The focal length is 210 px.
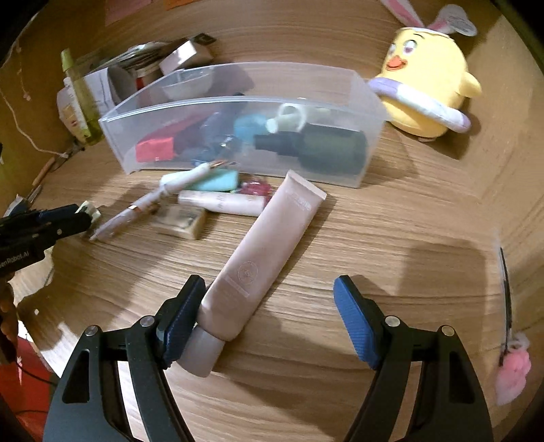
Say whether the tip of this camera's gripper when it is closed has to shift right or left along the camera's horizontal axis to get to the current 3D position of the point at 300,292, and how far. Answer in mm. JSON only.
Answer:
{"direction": "right", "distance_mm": 18}

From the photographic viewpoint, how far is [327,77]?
216mm

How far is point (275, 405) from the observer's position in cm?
8.2

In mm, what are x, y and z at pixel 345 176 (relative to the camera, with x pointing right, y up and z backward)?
(65, 41, -165)

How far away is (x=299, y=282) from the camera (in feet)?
0.41

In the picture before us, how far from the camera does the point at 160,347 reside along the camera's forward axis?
0.200 ft

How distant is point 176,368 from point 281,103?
0.581ft

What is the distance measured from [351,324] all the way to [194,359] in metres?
0.08

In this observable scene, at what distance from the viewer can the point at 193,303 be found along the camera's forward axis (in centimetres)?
9.3

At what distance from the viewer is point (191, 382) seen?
0.09 meters

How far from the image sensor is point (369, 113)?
0.11 m

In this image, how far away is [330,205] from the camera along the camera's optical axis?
0.16 m

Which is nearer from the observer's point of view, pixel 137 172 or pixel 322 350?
pixel 322 350

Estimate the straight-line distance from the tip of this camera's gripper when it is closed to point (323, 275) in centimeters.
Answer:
3.5

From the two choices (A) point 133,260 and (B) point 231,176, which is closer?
(A) point 133,260

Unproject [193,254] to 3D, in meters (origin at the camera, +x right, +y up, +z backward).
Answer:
(-0.052, -0.020, -0.141)

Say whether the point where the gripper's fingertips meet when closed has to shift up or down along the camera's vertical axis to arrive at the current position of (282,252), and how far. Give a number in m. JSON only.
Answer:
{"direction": "up", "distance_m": 0.021}

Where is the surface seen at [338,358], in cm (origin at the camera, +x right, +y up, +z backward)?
(4.0, -7.4, -9.7)

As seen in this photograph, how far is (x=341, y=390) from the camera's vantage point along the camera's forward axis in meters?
0.09

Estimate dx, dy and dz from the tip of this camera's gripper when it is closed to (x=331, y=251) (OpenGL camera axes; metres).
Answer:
(0.042, 0.019, -0.009)

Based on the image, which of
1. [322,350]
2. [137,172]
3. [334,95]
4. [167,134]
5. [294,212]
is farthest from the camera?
[334,95]

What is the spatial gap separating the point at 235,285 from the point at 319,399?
8.1 cm

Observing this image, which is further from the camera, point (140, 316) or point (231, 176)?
point (231, 176)

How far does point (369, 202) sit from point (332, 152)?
0.176ft

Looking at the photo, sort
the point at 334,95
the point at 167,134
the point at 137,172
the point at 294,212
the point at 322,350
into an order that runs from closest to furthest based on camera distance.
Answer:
the point at 322,350 < the point at 294,212 < the point at 167,134 < the point at 137,172 < the point at 334,95

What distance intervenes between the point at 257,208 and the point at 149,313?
0.10m

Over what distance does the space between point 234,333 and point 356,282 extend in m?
0.08
